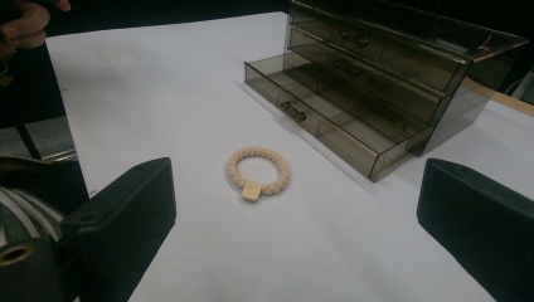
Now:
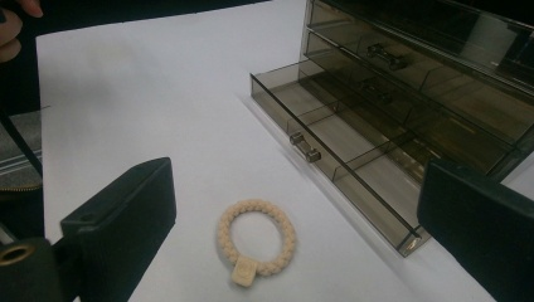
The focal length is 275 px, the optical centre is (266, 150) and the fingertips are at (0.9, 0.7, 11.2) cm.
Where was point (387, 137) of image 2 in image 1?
[358, 103]
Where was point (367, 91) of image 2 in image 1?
[339, 67]
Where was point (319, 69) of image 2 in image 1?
[301, 59]
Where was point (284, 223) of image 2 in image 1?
[280, 161]
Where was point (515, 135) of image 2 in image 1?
[443, 85]
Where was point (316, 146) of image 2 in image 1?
[302, 109]
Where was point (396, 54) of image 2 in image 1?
[359, 36]
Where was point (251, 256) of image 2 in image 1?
[255, 181]
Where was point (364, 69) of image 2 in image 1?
[336, 52]
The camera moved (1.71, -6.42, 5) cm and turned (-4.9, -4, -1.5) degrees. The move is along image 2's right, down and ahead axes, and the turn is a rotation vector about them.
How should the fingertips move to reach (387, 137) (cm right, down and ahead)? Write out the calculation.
Match in image 1: (358, 103)
Lens distortion: small
Without the rotation = (358, 103) rotated by (4.9, 4, 1.5) degrees = (383, 80)
Disparity in y = 80 - 137 = -57 px
Pixels from centre = 80 - 150 = -70 px
Depth = (focal length × move down - pixels from centre × move ahead) / disparity = (275 × (-6.42) - (-70) × 5) / (-57) = (-1765.5 - (-350)) / (-57) = -1415.5 / (-57) = 24.8 cm
Right of the camera = (x - centre x) × depth / focal length = (387 - 266) × 24.8 / 275 = 10.9 cm
Down from the camera = (y - centre y) × depth / focal length = (137 - 150) × 24.8 / 275 = -1.2 cm
Offset = (right, down, depth) - fingertips = (10.9, -1.2, 24.8) - (0.9, 0.7, 11.2) = (10.0, -1.9, 13.6) cm
If I closed now, would that point be between the fingertips? no
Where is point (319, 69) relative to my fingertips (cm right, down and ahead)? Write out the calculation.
Match in image 1: (301, 59)
Lens distortion: small
Without the rotation = (301, 59) rotated by (4.9, 4, 1.5) degrees = (325, 32)
Disparity in y = 32 - 69 = -37 px
Pixels from centre = 32 - 150 = -118 px
Depth = (focal length × move down - pixels from centre × move ahead) / disparity = (275 × (-6.42) - (-118) × 5) / (-37) = (-1765.5 - (-590)) / (-37) = -1175.5 / (-37) = 31.8 cm
Right of the camera = (x - centre x) × depth / focal length = (319 - 266) × 31.8 / 275 = 6.1 cm
Down from the camera = (y - centre y) × depth / focal length = (69 - 150) × 31.8 / 275 = -9.4 cm
Offset = (right, down, depth) - fingertips = (6.1, -9.4, 31.8) - (0.9, 0.7, 11.2) = (5.2, -10.1, 20.6) cm
If I closed now, would that point be between the fingertips? no
